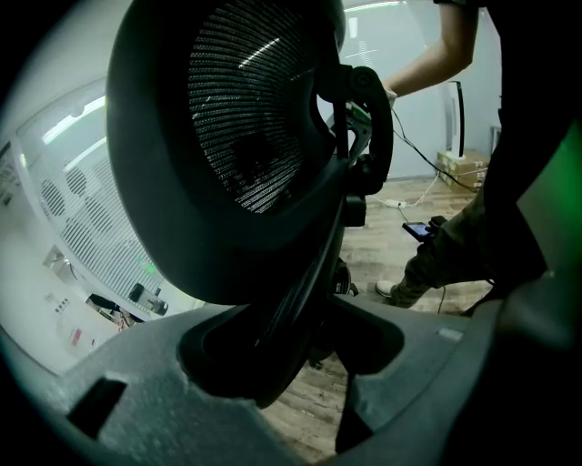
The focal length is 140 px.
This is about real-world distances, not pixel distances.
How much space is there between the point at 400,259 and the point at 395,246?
0.477ft

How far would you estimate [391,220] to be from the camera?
123.1cm

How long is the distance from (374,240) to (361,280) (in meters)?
0.42

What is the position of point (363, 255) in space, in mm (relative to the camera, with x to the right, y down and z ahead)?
(636, 214, 1122)

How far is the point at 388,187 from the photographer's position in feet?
5.29

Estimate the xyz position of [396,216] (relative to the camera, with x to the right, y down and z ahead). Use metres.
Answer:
(1.119, -0.159, 1.241)

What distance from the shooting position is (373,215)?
4.549 ft

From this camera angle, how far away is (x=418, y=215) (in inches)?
43.95

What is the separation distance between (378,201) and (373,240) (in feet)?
2.08

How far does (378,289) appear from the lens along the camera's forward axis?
862mm

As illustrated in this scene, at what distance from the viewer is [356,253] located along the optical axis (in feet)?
3.83

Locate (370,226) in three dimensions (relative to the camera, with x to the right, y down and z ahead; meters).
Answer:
(0.821, -0.051, 1.306)

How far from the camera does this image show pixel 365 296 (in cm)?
88.5

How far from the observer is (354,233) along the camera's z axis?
1.33 meters

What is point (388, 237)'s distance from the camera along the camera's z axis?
112.4cm

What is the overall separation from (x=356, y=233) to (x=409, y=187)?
42.13 inches
